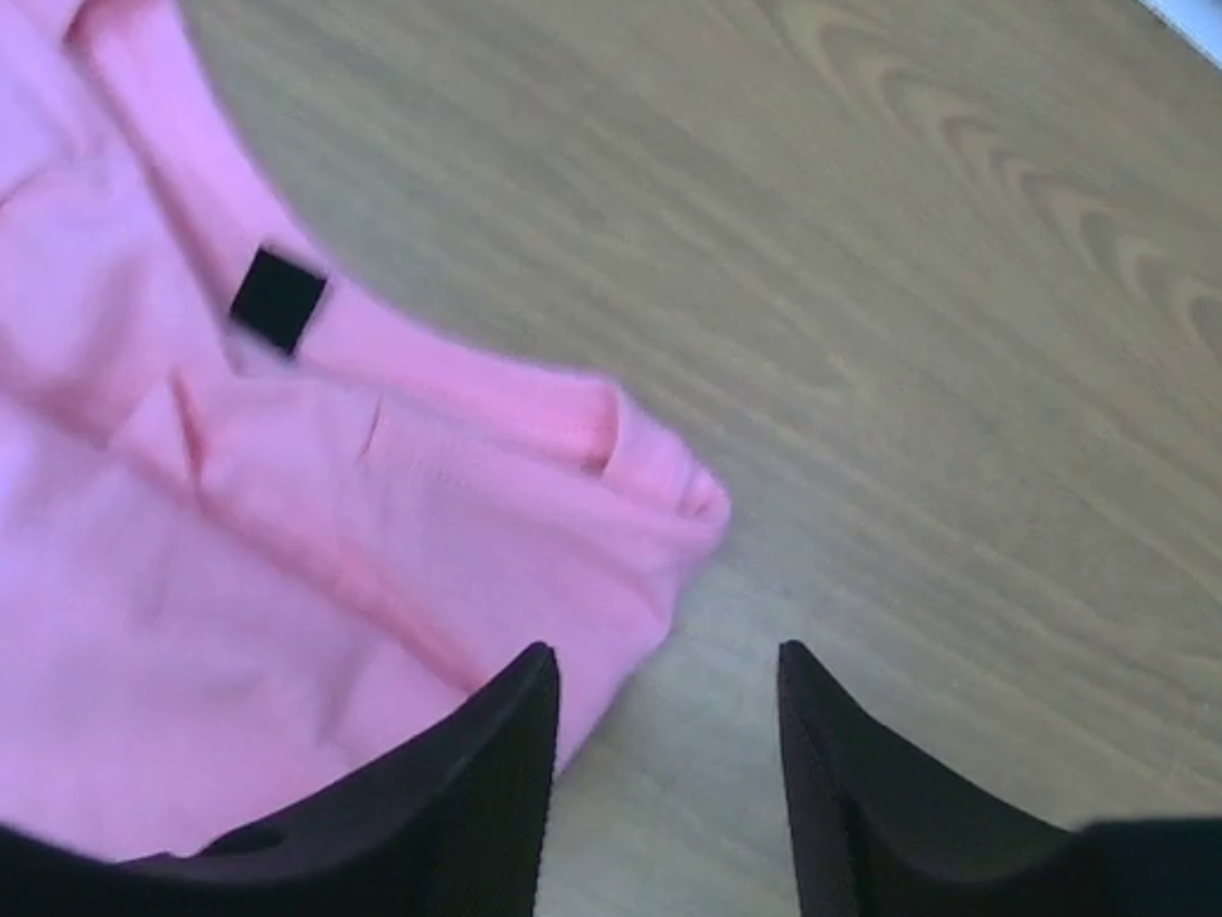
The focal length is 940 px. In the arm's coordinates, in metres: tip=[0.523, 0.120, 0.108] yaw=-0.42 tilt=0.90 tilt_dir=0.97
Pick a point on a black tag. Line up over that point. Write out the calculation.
Black tag: at (275, 304)
Spot straight below the gripper: (608, 626)
Error right in the image ~ -0.074 m
Error up in the image ~ 0.073 m
Image right, in the arm's axes = (cos(yaw), sin(yaw)) = (cos(-0.42), sin(-0.42)) = (0.913, -0.408)
Image up, in the arm's axes = (-sin(yaw), cos(yaw)) = (0.408, 0.913)
Move = error right * image right + error up * image up = -0.074 * (0.913, -0.408) + 0.073 * (0.408, 0.913) = (-0.038, 0.097) m
Goal = tip + move = (0.523, 0.120) + (-0.038, 0.097) = (0.485, 0.217) m
Length of the move = sqrt((-0.038)**2 + 0.097**2) = 0.104 m
Lined up already (within 0.02 m)? 0.104 >= 0.02, so no
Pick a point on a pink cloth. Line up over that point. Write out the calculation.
Pink cloth: at (228, 565)
Spot straight below the gripper: (608, 626)
Error right in the image ~ -0.080 m
Error up in the image ~ 0.016 m
Image right, in the arm's axes = (cos(yaw), sin(yaw)) = (cos(-0.42), sin(-0.42)) = (0.913, -0.408)
Image up, in the arm's axes = (-sin(yaw), cos(yaw)) = (0.408, 0.913)
Move = error right * image right + error up * image up = -0.080 * (0.913, -0.408) + 0.016 * (0.408, 0.913) = (-0.067, 0.047) m
Goal = tip + move = (0.523, 0.120) + (-0.067, 0.047) = (0.456, 0.167) m
Length of the move = sqrt((-0.067)**2 + 0.047**2) = 0.082 m
Lined up already (within 0.02 m)? 0.082 >= 0.02, so no
